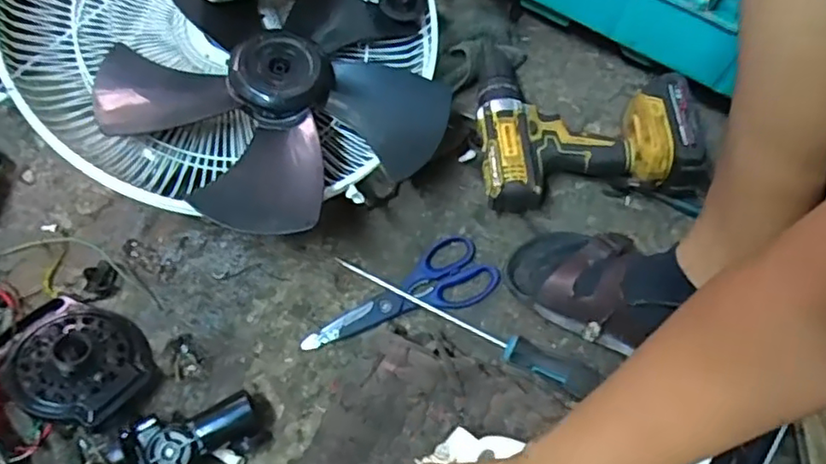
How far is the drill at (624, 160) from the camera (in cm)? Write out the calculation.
Edges: (476, 129), (704, 129)
Physical size ≈ 25.4 cm
Apparent size = 704 - 476 = 228 px
Focal length ≈ 620 px
Depth = focal length × physical size / apparent size = 620 × 25.4 / 228 = 69.1 cm
